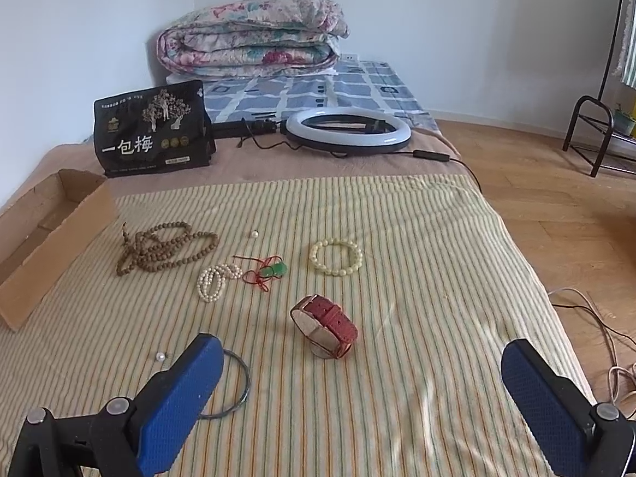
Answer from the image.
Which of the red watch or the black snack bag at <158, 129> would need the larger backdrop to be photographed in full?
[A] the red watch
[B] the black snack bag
[B]
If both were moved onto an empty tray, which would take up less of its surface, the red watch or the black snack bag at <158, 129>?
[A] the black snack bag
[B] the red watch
[B]
